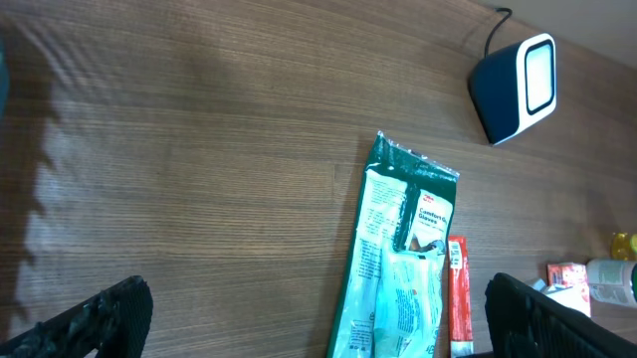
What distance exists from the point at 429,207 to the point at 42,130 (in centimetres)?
37.5

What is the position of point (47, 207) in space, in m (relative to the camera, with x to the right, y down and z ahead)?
(-0.209, 0.021, 0.245)

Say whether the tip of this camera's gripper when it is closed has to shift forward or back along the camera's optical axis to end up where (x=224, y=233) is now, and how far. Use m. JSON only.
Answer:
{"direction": "forward", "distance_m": 0.200}

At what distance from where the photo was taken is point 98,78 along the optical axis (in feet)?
0.892

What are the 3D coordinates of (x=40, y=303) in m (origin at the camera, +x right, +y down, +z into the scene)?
(-0.206, 0.091, 0.235)

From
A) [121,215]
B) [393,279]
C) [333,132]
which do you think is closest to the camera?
[121,215]

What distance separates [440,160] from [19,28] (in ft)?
1.434

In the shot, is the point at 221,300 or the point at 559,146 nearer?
the point at 221,300

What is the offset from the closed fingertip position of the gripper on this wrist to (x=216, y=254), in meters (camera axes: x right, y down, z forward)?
(-0.092, 0.033, 0.194)

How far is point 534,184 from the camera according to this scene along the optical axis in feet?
1.612

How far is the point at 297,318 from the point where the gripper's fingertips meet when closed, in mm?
238

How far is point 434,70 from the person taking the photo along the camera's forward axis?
0.438 m

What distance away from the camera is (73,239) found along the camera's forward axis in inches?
9.79

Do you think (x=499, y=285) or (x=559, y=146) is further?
(x=559, y=146)

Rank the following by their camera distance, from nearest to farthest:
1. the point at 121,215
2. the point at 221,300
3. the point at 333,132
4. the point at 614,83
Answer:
the point at 121,215
the point at 221,300
the point at 333,132
the point at 614,83

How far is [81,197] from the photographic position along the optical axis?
255 millimetres

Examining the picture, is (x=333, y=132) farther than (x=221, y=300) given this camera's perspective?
Yes

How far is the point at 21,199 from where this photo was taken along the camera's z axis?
0.239 m

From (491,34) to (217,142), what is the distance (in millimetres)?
452

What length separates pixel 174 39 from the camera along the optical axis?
0.992 feet

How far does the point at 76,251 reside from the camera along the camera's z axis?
248mm

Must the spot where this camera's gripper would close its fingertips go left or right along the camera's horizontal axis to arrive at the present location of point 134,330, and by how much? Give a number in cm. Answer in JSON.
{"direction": "left", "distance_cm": 4.7}

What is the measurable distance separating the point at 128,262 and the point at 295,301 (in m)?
0.150

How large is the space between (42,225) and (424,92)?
0.419 m

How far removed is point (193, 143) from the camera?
29.6cm

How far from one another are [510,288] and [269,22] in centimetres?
34.6

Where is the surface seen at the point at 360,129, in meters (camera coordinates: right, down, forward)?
(0.046, -0.058, 0.373)
